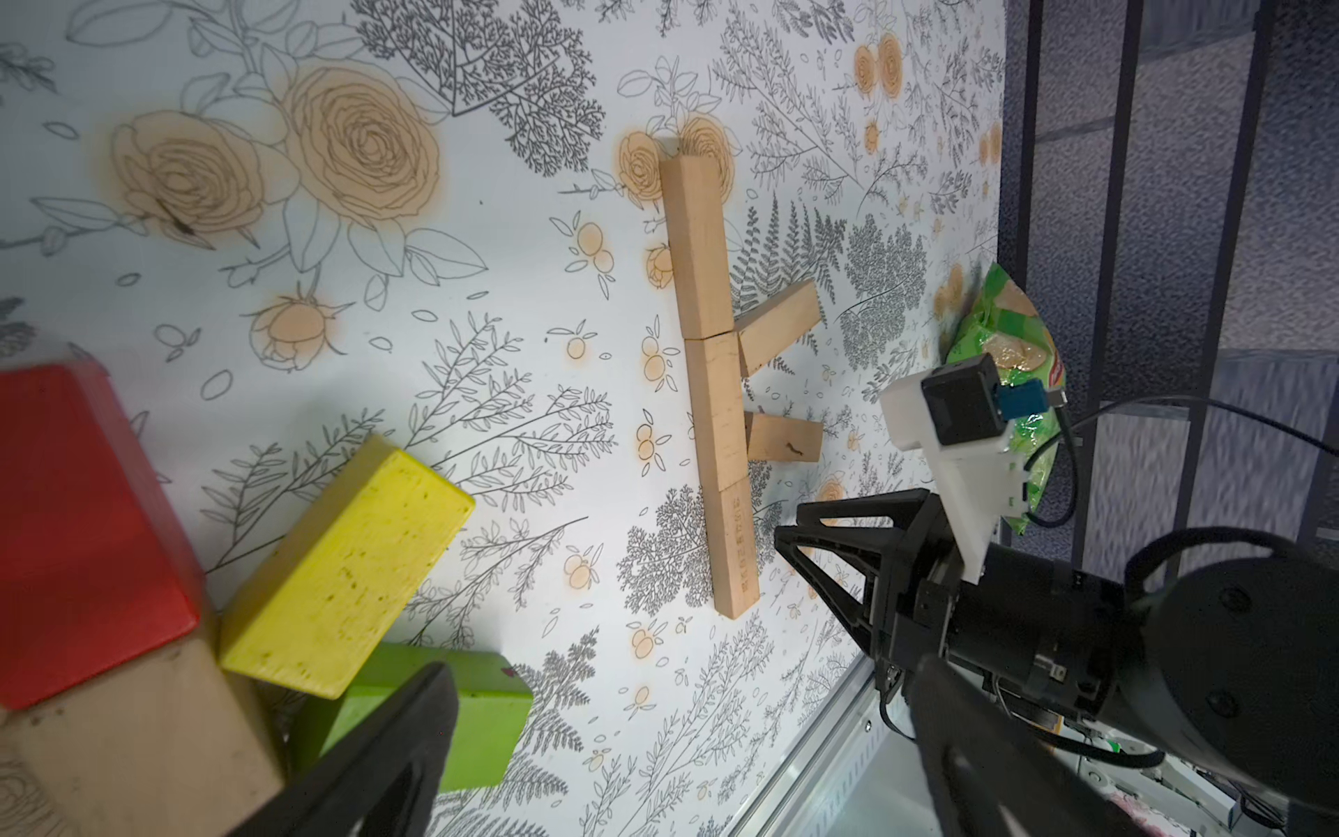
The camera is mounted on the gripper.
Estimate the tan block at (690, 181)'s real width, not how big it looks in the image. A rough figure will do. 27 mm
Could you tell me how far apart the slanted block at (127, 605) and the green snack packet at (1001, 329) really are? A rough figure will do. 549 mm
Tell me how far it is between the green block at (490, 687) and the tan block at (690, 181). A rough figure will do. 201 mm
